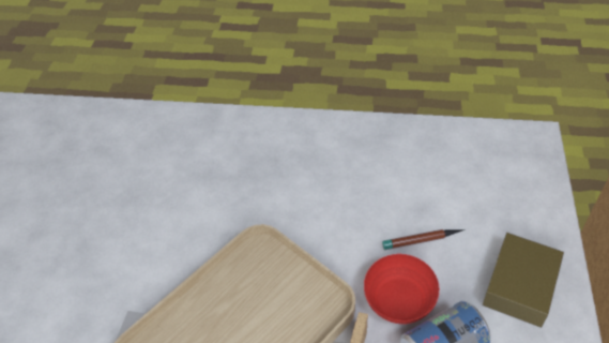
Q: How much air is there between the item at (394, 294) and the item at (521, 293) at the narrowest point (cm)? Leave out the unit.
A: 7.0
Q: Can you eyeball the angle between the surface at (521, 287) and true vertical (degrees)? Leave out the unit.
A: 90
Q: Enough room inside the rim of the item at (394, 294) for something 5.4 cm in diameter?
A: Yep.
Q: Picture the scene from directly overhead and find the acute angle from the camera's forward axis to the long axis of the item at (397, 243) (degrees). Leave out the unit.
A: 83
